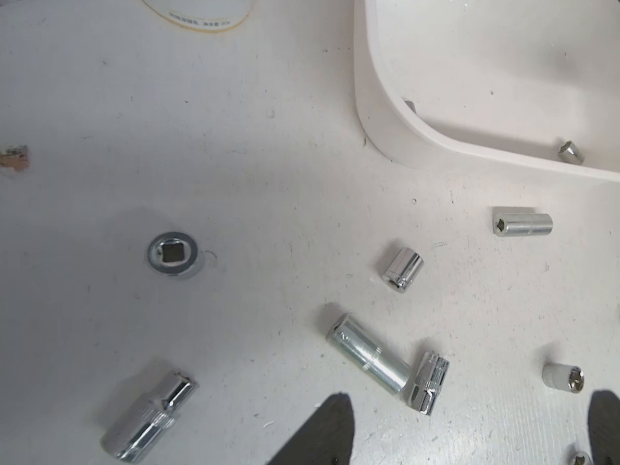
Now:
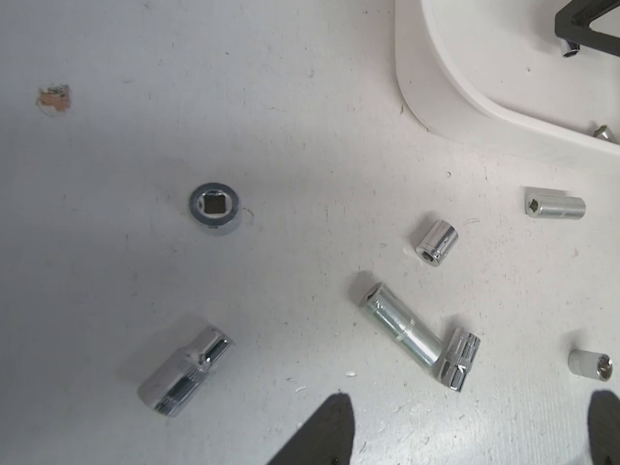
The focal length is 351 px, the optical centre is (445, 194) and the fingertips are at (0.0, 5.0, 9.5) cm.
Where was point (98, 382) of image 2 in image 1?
[60, 434]
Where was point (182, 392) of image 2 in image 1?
[145, 438]
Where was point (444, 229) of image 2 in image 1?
[408, 256]
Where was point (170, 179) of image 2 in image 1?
[130, 230]
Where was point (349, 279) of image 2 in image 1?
[315, 312]
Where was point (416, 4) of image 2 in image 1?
[365, 48]
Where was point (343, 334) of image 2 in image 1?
[310, 366]
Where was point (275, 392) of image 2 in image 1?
[243, 429]
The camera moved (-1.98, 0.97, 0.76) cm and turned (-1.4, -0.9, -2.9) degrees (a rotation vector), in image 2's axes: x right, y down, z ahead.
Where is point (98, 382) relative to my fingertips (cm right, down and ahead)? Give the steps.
Same point in image 1: (60, 434)
Lens distortion: small
Without the rotation = (60, 434) rotated by (1.4, 0.9, 2.9) degrees = (67, 399)
Disparity in x = 67 - 98 = -31 px
Pixels from centre = 67 - 445 = -378 px
Depth = (focal length * move right - pixels from centre * move ahead) / disparity = (351 * (-1.98) - (-378) * 0.76) / (-31) = (-694.98 - (-287.28)) / (-31) = -407.7 / (-31) = 13.2 cm
Right of the camera ≈ -13.2 cm
Down from the camera ≈ 6.6 cm
From the fingertips = (right, down, depth) - fingertips = (-13.2, 6.6, 13.2) - (0.0, 5.0, 9.5) = (-13.2, 1.6, 3.7) cm
If I closed now, would that point be between the fingertips? no
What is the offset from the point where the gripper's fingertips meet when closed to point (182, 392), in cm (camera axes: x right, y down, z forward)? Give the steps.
Same point in image 1: (145, 438)
Lens distortion: small
Without the rotation = (145, 438) rotated by (1.4, 0.9, 2.9) degrees = (148, 408)
Disparity in x = 148 - 182 = -34 px
Pixels from centre = 148 - 445 = -297 px
Depth = (focal length * move right - pixels from centre * move ahead) / disparity = (351 * (-1.98) - (-297) * 0.76) / (-34) = (-694.98 - (-225.72)) / (-34) = -469.26 / (-34) = 13.8 cm
Right of the camera ≈ -10.5 cm
Down from the camera ≈ 7.3 cm
From the fingertips = (right, down, depth) - fingertips = (-10.5, 7.3, 13.8) - (0.0, 5.0, 9.5) = (-10.5, 2.3, 4.3) cm
If I closed now, would that point be between the fingertips? no
